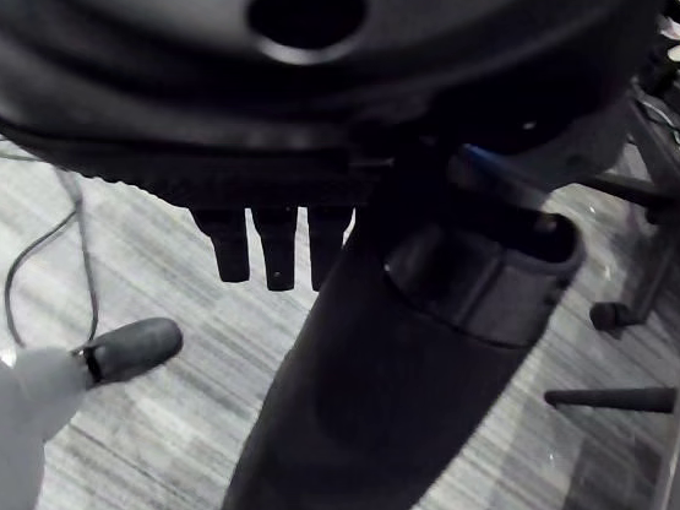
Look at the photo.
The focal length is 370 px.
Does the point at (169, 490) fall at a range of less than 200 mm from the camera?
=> no
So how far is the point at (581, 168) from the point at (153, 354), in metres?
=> Just about 0.522 m.
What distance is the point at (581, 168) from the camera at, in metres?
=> 0.064 m or so.
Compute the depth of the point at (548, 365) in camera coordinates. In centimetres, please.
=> Estimated at 75.0 cm.
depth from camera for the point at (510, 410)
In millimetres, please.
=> Looks like 700 mm.
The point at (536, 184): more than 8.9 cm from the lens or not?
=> no
